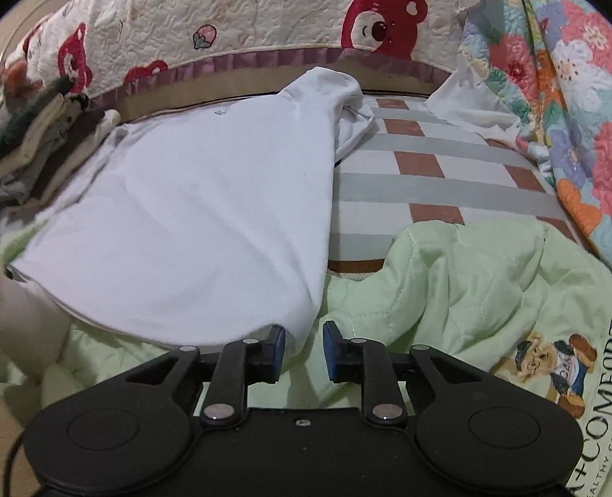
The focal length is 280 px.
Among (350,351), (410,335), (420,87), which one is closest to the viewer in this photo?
(350,351)

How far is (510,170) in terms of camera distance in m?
0.370

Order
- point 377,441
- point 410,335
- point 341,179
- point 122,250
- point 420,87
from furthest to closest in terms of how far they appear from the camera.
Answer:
point 420,87, point 341,179, point 122,250, point 410,335, point 377,441

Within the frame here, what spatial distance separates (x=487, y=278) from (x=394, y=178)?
208 millimetres

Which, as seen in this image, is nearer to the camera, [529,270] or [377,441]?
[377,441]

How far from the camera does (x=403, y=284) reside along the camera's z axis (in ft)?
0.617

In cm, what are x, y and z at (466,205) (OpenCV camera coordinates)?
(21.3, -7.6, 32.1)

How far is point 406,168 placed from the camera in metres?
0.377

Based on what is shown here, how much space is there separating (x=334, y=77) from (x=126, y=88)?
2.098ft

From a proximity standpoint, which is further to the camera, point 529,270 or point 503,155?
point 503,155

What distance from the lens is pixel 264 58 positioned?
1.860 ft

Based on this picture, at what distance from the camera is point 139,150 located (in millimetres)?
476

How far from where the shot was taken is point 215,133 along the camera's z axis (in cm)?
46.0

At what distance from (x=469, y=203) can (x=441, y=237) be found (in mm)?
155

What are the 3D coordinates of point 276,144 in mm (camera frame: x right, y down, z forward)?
(-39, -181, 408)

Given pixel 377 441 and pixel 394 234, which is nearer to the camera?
pixel 377 441

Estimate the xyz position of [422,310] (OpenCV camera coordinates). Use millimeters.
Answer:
(86, 33, 190)

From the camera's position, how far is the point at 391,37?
47.1cm

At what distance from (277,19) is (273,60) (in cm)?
11.3

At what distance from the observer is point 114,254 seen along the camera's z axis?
0.892 feet

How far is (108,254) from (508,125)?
28.64 inches

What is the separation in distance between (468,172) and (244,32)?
0.598m

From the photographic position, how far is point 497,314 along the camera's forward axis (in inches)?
7.63
